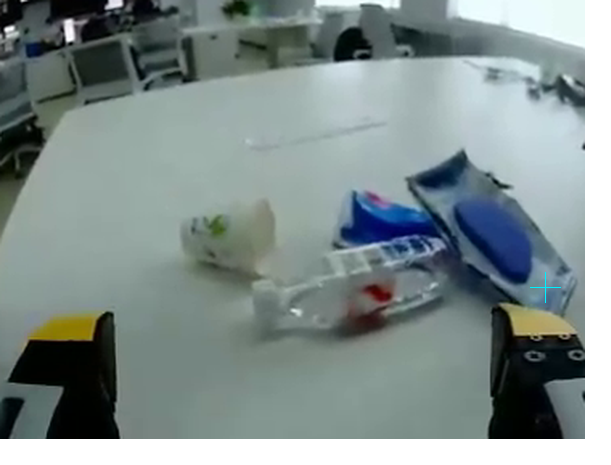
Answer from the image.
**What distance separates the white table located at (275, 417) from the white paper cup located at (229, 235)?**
Around 16.6 cm.

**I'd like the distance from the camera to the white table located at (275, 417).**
Looks like 22.4 cm.

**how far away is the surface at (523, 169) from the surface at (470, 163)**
About 23.0 cm.

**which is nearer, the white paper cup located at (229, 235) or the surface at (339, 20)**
the white paper cup located at (229, 235)

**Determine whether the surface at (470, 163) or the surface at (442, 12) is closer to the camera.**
The surface at (470, 163) is closer.

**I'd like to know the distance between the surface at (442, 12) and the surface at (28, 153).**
My estimate is 395.5 cm.

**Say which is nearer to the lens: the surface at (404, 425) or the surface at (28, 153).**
the surface at (404, 425)

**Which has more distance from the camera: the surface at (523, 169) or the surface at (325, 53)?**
The surface at (325, 53), I'd say.

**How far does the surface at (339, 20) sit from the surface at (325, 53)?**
I get 29.0 cm.

